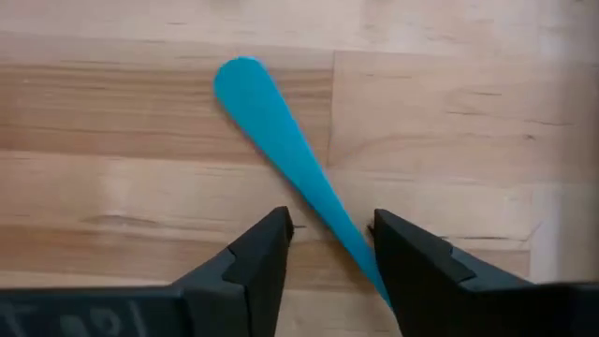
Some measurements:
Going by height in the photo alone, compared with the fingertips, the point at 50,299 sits lower.
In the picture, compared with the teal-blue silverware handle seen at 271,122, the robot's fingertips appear lower.
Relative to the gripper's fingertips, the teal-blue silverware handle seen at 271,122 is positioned 2.2 centimeters to the left, 3.4 centimeters up and 0.9 centimeters forward.
